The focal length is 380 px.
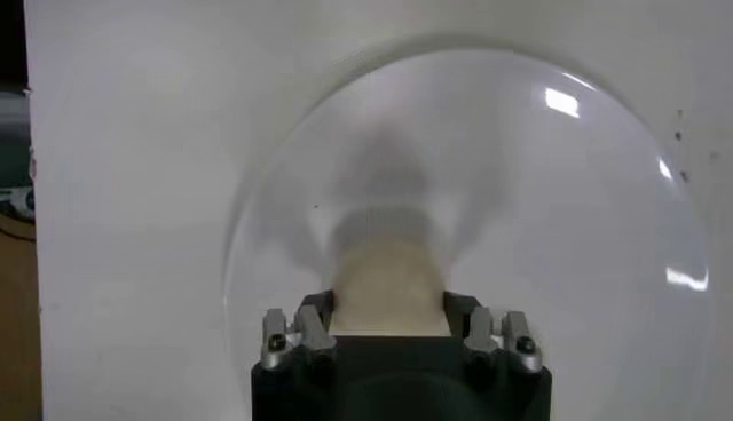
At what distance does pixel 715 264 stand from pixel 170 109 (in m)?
0.405

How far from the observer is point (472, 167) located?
0.254 meters

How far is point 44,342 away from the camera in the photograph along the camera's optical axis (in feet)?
0.790

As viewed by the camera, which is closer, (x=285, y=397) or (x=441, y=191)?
(x=285, y=397)

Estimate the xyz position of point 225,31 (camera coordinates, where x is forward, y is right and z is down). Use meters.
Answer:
(0.248, -0.097, -0.120)

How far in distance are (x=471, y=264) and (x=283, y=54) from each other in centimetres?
19.2

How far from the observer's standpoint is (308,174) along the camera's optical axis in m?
0.236

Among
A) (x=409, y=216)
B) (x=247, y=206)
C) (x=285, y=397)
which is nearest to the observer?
(x=285, y=397)

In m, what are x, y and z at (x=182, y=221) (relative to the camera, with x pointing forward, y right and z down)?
(0.247, -0.125, 0.006)

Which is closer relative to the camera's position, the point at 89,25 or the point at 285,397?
the point at 285,397

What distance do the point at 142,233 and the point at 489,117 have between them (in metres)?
0.241

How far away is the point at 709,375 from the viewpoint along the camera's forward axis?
0.278 meters

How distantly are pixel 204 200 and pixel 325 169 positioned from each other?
3.33 inches

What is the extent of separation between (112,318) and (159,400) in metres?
0.063

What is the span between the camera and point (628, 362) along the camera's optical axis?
10.61 inches

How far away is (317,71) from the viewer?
25.3cm

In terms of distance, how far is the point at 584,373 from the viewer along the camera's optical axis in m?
0.268

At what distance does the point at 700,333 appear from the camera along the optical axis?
0.266 m

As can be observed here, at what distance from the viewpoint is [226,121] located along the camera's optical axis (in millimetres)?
249

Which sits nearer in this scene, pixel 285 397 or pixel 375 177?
pixel 285 397

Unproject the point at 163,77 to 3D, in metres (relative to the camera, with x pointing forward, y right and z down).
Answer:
(0.245, -0.137, -0.089)

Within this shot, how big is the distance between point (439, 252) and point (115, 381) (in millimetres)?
232

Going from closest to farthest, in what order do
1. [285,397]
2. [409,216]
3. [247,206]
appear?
[285,397]
[247,206]
[409,216]
